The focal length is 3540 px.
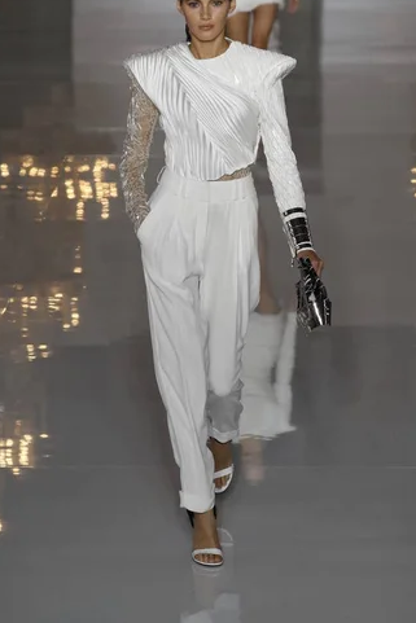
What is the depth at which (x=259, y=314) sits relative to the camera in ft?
45.7

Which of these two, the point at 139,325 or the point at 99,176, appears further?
the point at 99,176

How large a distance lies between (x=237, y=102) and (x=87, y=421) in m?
2.75

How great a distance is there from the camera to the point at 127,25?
25847mm

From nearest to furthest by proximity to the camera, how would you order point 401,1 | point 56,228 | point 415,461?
point 415,461 → point 56,228 → point 401,1

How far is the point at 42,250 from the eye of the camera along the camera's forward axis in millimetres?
15639

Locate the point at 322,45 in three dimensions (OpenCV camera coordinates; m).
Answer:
(0.79, -1.85, 24.58)

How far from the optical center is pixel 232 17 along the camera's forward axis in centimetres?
1960

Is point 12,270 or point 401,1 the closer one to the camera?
point 12,270

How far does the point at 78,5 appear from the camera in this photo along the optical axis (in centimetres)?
2731

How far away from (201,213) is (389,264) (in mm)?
6023

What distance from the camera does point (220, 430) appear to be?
10.1 meters

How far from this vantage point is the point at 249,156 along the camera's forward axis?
9.28m

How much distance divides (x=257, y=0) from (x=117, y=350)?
680cm

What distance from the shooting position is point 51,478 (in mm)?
10698

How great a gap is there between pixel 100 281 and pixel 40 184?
3.07m

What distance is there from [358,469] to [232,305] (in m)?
1.52

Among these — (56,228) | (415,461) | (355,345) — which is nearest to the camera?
(415,461)

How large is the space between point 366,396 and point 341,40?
42.4 ft

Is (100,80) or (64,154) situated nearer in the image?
(64,154)

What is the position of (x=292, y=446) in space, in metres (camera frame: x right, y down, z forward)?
(0.27, 0.43, 11.23)

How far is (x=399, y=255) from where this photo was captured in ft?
50.7

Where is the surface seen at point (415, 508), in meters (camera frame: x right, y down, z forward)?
(0.60, 0.57, 10.26)
